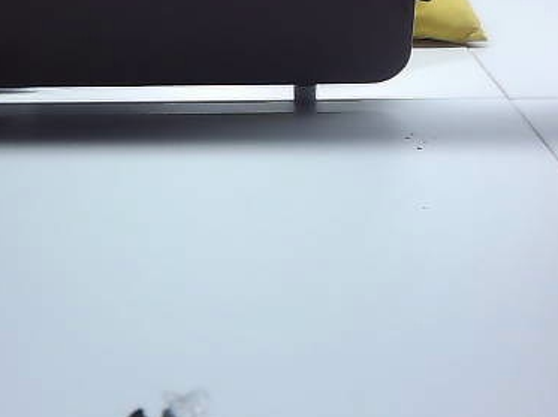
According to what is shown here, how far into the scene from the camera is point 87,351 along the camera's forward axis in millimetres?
369

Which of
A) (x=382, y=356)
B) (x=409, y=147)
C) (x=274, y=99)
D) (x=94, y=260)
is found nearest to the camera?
(x=382, y=356)

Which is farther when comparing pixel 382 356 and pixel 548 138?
pixel 548 138

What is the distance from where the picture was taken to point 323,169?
57.1 cm

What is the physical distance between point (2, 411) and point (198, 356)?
101mm

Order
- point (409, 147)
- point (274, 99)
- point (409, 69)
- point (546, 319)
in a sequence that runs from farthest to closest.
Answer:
1. point (409, 69)
2. point (274, 99)
3. point (409, 147)
4. point (546, 319)

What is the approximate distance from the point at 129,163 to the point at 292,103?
0.207m

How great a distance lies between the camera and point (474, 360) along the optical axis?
1.216 feet

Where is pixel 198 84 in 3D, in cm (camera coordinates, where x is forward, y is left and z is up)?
(65.7, 7.9, 12.2)

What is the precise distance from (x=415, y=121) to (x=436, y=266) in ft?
0.813

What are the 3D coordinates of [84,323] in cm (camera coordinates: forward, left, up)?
(39.1, 11.2, -6.6)

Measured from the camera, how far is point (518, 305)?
411 millimetres

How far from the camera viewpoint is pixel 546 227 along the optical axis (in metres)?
0.488

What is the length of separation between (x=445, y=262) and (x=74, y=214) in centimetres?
26.5

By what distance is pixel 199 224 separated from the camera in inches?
19.20

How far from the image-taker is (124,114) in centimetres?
68.5

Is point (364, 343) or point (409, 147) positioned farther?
point (409, 147)

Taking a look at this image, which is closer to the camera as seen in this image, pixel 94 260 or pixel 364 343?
pixel 364 343

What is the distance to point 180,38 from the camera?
2.076 ft

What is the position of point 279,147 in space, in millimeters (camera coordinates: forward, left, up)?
(608, 0, 55)

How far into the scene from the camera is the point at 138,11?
62.1 centimetres

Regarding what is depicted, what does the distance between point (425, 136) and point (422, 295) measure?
0.247 metres

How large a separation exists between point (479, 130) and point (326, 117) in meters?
0.141
